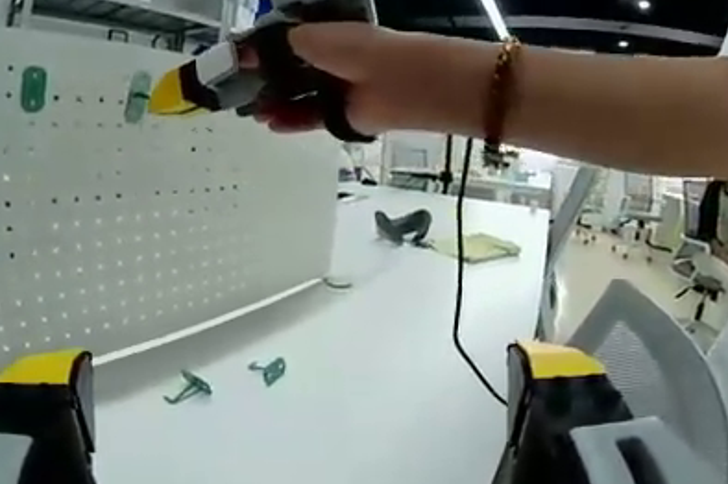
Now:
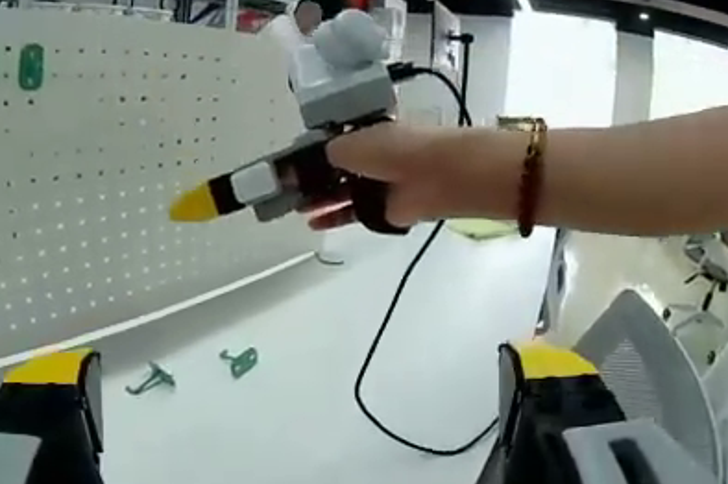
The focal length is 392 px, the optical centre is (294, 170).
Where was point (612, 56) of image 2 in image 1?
hidden
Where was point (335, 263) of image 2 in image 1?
[343, 286]
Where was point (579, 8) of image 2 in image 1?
[559, 40]
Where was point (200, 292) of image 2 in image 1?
[209, 317]
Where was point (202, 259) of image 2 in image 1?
[211, 284]
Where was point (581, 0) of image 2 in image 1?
[561, 33]
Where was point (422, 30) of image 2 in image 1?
hidden
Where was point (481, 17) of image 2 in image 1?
hidden
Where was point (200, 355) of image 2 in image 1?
[214, 374]
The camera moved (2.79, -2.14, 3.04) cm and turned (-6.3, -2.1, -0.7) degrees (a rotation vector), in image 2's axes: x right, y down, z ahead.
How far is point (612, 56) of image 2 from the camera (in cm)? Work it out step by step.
In image 1: hidden, so can't triangulate
Depth by eye ≈ 405.7 cm
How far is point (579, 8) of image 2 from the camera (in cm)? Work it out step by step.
In image 1: (559, 40)
Lens distortion: too large to triangulate
Depth by eye ≈ 422.4 cm
